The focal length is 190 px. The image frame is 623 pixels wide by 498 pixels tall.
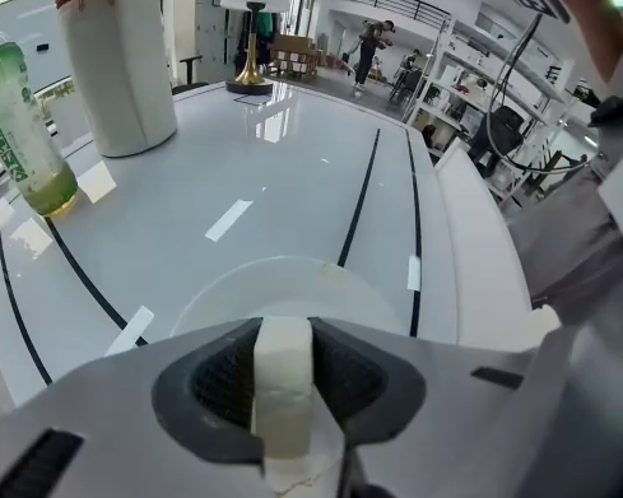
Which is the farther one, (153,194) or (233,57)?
(233,57)

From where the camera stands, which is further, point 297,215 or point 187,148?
point 187,148

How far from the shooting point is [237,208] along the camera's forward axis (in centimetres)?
16.7

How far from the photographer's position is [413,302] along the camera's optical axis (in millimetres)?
159

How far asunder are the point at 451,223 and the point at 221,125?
386 millimetres

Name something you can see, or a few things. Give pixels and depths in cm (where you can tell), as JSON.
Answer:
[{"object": "paper towel roll", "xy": [122, 60]}, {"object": "white table", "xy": [250, 177], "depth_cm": 19.4}, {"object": "round white plate", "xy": [250, 292]}, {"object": "green drink bottle", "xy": [17, 117]}]

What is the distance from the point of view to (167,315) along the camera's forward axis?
0.338ft

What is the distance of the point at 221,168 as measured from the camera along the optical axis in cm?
19.2

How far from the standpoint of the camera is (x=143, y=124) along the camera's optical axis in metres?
0.156

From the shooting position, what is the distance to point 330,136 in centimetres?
30.0

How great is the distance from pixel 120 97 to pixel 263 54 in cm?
420.2

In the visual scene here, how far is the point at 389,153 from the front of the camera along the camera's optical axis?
0.319 metres

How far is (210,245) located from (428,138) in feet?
10.596

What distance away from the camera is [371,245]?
18.2 cm

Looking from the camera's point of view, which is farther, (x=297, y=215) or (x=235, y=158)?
(x=235, y=158)

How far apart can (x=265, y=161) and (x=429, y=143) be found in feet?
10.190

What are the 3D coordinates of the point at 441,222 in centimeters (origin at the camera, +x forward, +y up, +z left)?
(23.7, 3.2, -17.4)

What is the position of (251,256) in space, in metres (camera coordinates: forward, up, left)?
(0.144, -0.006, 0.046)
